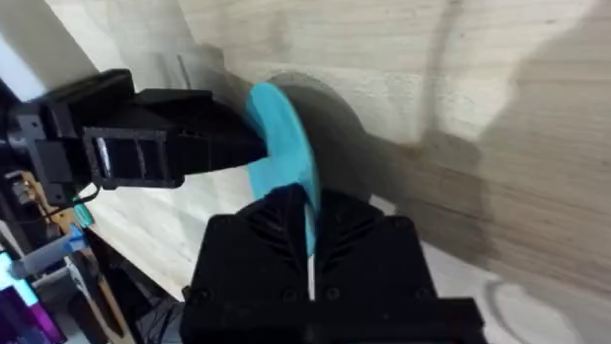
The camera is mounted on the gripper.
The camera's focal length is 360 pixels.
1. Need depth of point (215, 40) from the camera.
25.4 centimetres
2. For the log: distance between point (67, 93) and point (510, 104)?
22.8 centimetres
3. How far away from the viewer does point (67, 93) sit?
20.6 centimetres
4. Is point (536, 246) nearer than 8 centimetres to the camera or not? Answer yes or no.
No
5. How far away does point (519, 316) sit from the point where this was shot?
18.9 centimetres
